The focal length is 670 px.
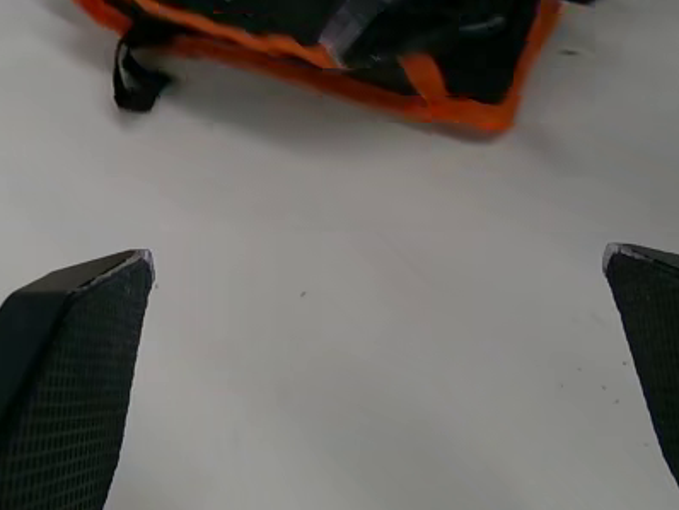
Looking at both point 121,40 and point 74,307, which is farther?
point 121,40

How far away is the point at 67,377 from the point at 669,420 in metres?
0.07

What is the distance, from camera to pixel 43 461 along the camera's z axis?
0.07m

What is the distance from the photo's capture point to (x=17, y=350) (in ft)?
0.21

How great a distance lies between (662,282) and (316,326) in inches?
4.77

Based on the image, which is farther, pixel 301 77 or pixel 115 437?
pixel 301 77

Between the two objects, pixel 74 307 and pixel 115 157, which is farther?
pixel 115 157

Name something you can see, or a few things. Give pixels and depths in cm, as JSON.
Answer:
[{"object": "black strap", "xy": [132, 70], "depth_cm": 25.8}]

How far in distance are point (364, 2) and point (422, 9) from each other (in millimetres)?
17

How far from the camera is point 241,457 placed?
0.17 meters

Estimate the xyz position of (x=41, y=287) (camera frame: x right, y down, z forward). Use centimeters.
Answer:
(-3.4, 0.4, 7.6)

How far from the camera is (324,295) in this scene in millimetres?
203

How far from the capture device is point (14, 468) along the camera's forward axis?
59mm

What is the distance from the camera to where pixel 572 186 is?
22.5cm

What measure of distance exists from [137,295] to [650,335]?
7.1 centimetres

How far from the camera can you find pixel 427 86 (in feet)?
0.76

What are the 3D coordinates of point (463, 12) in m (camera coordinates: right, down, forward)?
(0.038, -0.074, 0.200)

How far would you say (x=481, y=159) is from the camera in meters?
0.23
